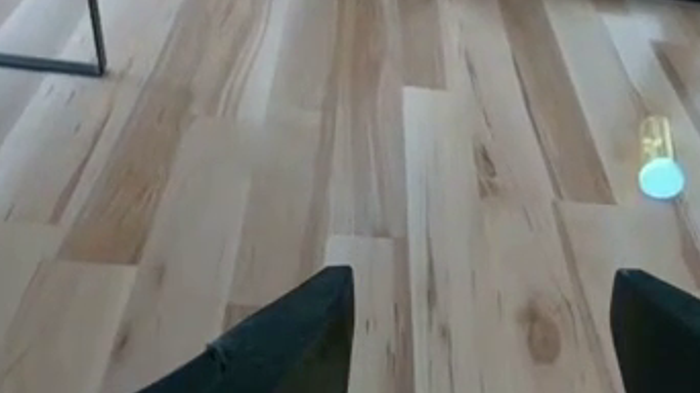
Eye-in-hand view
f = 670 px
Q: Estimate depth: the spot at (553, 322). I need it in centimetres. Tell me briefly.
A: Roughly 33.1 cm.
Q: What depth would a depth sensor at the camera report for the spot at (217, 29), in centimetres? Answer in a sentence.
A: I'd estimate 49.2 cm.
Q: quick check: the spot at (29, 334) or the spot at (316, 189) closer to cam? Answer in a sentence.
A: The spot at (29, 334) is the nearer one.
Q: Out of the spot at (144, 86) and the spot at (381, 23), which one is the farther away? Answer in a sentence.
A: The more distant is the spot at (381, 23).
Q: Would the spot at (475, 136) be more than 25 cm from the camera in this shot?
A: yes
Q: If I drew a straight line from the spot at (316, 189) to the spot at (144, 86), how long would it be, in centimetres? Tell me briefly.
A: About 13.7 cm apart.
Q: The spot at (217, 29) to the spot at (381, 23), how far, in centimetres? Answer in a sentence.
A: My estimate is 12.5 cm.
